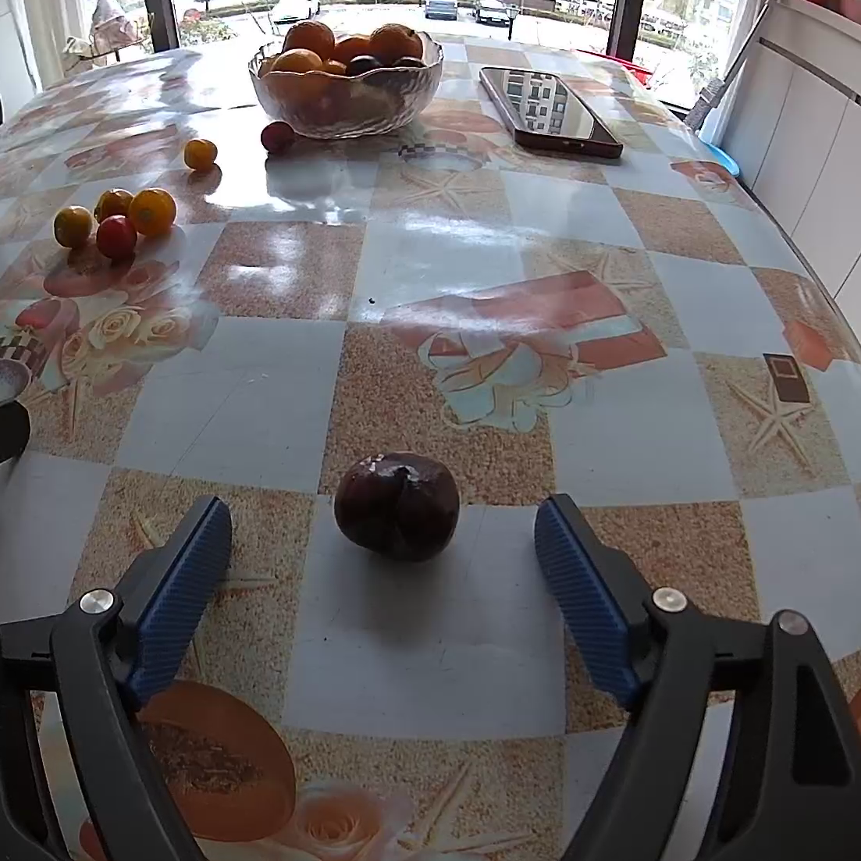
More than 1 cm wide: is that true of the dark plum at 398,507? Yes
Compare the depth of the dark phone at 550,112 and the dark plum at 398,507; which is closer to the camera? The dark plum is closest.
